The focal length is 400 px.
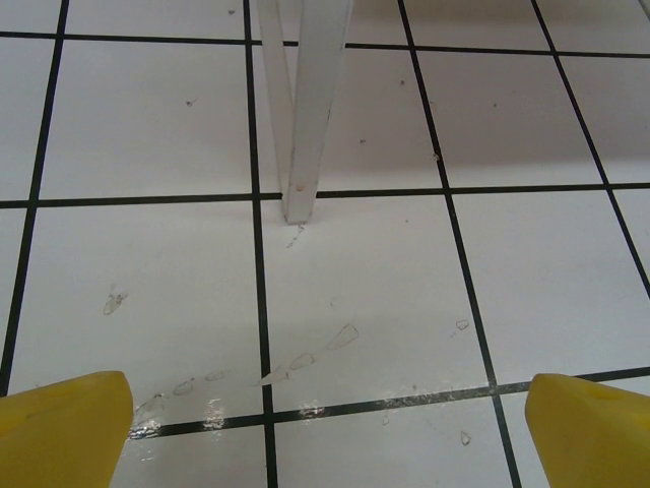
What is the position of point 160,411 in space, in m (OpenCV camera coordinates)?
(-0.064, 0.065, 0.157)

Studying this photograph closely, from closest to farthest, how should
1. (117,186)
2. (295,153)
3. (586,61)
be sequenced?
(295,153)
(117,186)
(586,61)

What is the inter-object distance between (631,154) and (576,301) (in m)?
0.111

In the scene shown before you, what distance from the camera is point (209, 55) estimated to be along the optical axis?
223 mm

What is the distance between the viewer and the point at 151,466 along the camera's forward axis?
150 millimetres

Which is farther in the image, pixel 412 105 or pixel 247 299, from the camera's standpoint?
pixel 412 105

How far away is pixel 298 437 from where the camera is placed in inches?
6.31

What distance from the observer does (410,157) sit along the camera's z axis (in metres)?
0.217

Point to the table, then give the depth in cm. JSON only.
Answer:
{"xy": [312, 112], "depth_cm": 12.1}

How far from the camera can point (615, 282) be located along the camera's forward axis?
0.680 ft

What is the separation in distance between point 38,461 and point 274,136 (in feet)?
0.565

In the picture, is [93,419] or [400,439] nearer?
[93,419]

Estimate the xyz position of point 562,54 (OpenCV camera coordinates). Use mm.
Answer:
(159, -128, 265)

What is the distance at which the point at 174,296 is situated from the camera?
0.569ft

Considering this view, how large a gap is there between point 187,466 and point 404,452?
86 mm

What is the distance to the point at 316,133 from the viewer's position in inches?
5.16

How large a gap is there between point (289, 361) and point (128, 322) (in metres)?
0.069

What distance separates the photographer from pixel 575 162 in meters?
0.233
